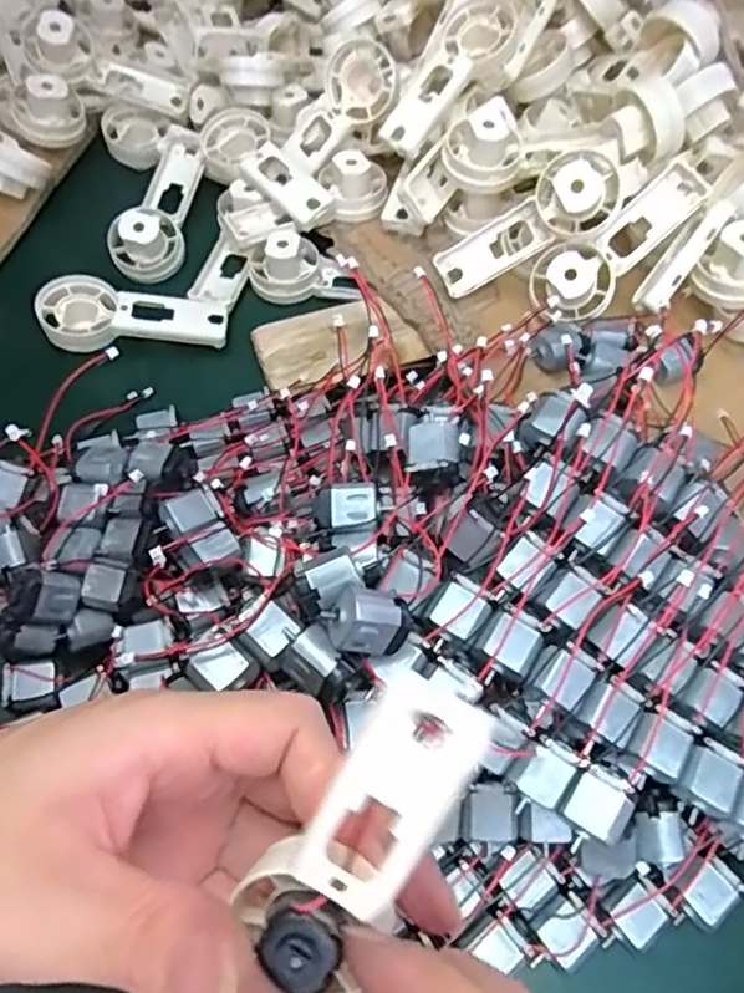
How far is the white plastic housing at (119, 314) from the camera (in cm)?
37.6
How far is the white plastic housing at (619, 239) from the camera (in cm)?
35.1
